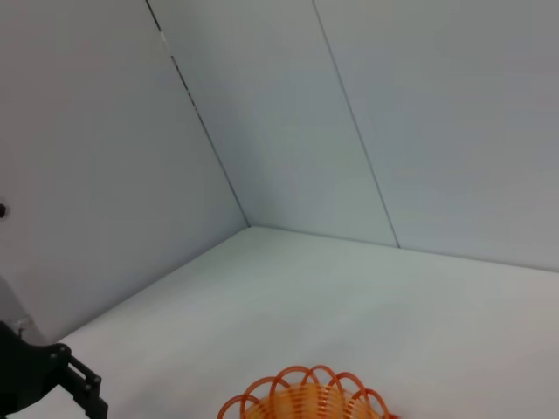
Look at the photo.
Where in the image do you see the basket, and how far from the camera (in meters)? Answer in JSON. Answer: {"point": [306, 396], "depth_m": 0.435}
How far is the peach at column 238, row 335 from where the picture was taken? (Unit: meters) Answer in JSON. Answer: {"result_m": null}
